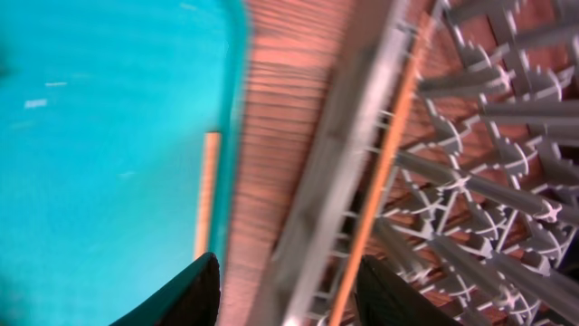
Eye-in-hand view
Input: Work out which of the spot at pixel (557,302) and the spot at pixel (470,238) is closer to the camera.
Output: The spot at pixel (557,302).
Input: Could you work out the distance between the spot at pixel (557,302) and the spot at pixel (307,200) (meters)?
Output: 0.163 m.
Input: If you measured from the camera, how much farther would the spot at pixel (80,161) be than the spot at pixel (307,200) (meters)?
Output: 0.040 m.
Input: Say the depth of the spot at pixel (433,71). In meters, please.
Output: 0.213 m.
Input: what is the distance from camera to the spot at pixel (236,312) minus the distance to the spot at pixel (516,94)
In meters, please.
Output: 0.046 m.
